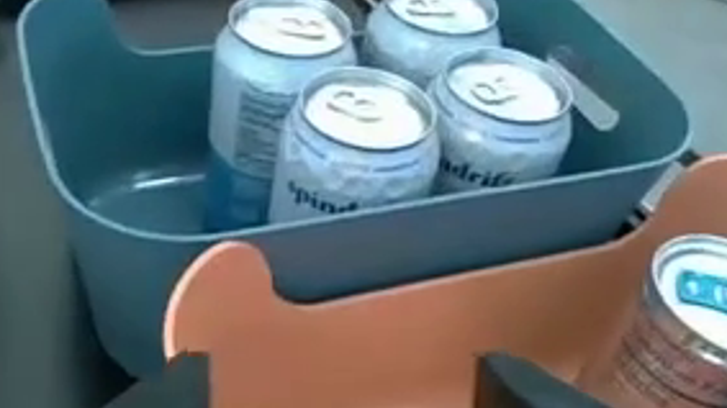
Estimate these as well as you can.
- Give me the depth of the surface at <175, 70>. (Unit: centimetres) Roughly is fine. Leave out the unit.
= 43
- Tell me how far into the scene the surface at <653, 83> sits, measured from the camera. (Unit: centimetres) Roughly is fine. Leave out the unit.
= 39
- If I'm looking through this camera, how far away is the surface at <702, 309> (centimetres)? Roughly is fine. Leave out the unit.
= 27
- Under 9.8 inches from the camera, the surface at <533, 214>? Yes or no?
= no
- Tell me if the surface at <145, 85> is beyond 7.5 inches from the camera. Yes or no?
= yes
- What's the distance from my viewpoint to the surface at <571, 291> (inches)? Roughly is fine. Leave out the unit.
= 14
